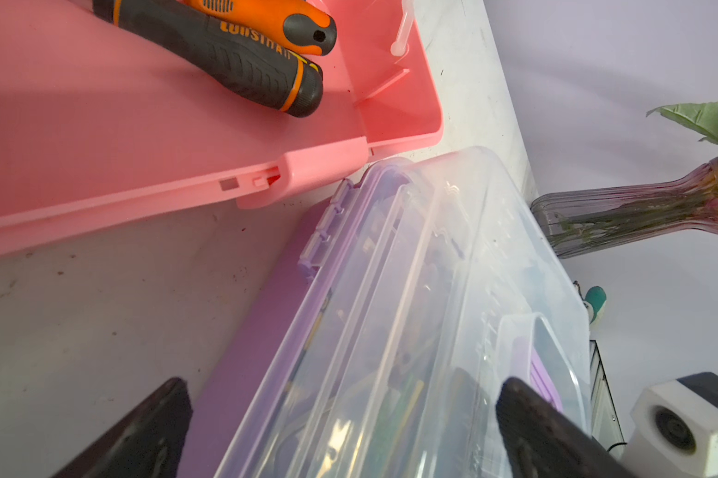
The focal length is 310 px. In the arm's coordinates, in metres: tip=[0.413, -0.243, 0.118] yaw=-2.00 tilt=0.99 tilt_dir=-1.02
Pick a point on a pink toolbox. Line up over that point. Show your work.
Pink toolbox: pixel (73, 132)
Where the gripper would land: (233, 364)
Gap right in the picture ~ -0.084 m
Gap up in the picture ~ 0.096 m
Picture right, in the arm's axes = (cos(yaw), sin(yaw)) = (cos(-2.00), sin(-2.00)) = (-0.416, -0.909)
Picture up, in the arm's axes = (-sin(yaw), cos(yaw)) = (0.909, -0.416)
Move = gap right * picture right + gap up * picture up = -0.084 * (-0.416, -0.909) + 0.096 * (0.909, -0.416) = (0.122, 0.036) m
New position = tip + move = (0.413, -0.243) + (0.122, 0.036) = (0.535, -0.207) m
Distance to move = sqrt(0.122**2 + 0.036**2) = 0.127 m
Lined up before the move (within 0.02 m)? 0.127 >= 0.02, so no
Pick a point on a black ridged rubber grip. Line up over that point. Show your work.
Black ridged rubber grip: pixel (242, 58)
Where the gripper would land: (233, 364)
Gap right in the picture ~ -0.024 m, after correcting for the viewing angle (in raw pixels, the point is right of the landing spot)
Gap up in the picture ~ 0.148 m
Picture right, in the arm's axes = (cos(yaw), sin(yaw)) = (cos(-2.00), sin(-2.00)) = (-0.416, -0.909)
Picture up, in the arm's axes = (-sin(yaw), cos(yaw)) = (0.909, -0.416)
Move = gap right * picture right + gap up * picture up = -0.024 * (-0.416, -0.909) + 0.148 * (0.909, -0.416) = (0.145, -0.040) m
New position = tip + move = (0.413, -0.243) + (0.145, -0.040) = (0.558, -0.283) m
Distance to move = sqrt(0.145**2 + (-0.040)**2) = 0.150 m
Lined up before the move (within 0.02 m)? 0.150 >= 0.02, so no
